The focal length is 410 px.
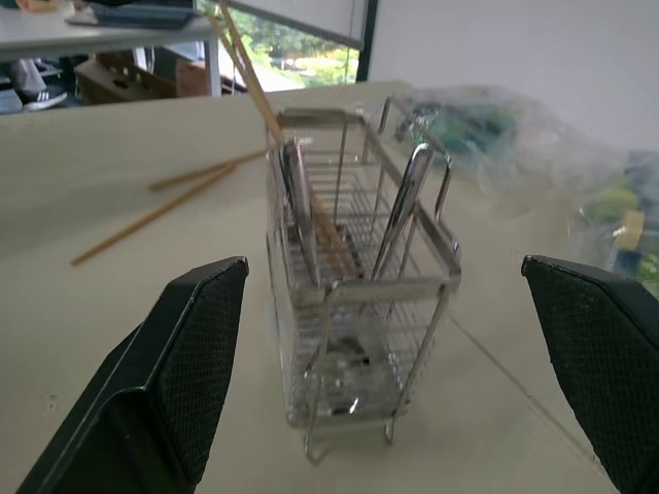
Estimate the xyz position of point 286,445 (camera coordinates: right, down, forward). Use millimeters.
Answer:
(-24, 127, 260)

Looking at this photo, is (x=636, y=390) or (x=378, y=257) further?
(x=378, y=257)

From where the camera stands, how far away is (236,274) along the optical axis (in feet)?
0.32

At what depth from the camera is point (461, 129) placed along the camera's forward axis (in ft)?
1.86

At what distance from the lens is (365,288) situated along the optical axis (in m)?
0.18

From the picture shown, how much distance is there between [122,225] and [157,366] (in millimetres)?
412

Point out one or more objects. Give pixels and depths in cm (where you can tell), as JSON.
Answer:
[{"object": "spoon", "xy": [401, 211], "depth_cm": 22.7}, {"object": "wire basket", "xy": [360, 300]}]

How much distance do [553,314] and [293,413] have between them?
205 mm

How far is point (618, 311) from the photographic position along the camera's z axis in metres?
0.07

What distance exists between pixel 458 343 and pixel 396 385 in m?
0.09

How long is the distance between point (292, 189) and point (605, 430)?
0.541ft

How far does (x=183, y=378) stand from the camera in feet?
0.21

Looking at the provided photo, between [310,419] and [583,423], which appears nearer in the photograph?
[583,423]

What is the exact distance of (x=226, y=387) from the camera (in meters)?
0.09

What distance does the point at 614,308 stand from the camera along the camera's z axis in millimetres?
69

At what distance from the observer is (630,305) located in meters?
0.07

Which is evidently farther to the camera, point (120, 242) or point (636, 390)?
point (120, 242)

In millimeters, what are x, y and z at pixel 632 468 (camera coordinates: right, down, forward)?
(50, 36, 65)
